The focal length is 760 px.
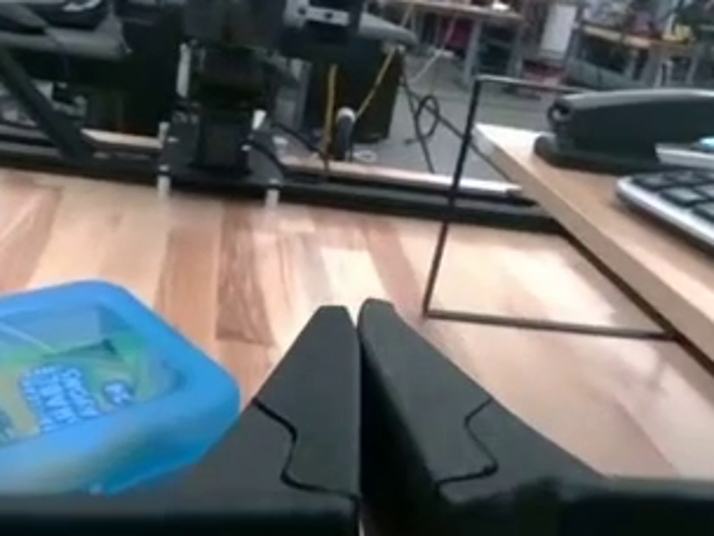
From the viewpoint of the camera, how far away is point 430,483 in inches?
2.68

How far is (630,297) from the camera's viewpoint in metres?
0.70

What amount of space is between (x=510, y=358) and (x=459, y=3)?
14.898 ft

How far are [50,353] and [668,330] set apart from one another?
491mm

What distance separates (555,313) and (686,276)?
33.1 centimetres

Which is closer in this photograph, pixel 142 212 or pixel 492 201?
pixel 142 212

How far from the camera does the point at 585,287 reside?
70.4cm

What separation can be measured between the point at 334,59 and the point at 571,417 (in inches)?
12.13

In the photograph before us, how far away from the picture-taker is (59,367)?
332 mm

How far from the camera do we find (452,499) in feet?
0.21

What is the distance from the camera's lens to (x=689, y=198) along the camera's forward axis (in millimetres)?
362

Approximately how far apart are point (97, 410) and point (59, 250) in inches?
11.45

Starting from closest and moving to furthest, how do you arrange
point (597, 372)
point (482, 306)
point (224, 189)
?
point (597, 372) < point (482, 306) < point (224, 189)

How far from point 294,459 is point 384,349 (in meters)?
0.03

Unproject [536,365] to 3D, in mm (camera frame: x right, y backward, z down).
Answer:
(120, -546, 66)

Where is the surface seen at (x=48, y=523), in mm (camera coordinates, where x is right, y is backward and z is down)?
(-14, -34, 12)

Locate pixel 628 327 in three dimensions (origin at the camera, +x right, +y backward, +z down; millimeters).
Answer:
(211, -635, 46)

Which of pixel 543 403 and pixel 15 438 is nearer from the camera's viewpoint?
pixel 15 438

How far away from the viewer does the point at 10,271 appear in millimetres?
517

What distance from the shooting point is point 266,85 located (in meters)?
0.72

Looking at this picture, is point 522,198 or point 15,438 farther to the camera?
point 522,198

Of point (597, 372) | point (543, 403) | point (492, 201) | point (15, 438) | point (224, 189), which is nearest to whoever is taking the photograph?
point (15, 438)

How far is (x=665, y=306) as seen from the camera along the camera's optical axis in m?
0.30
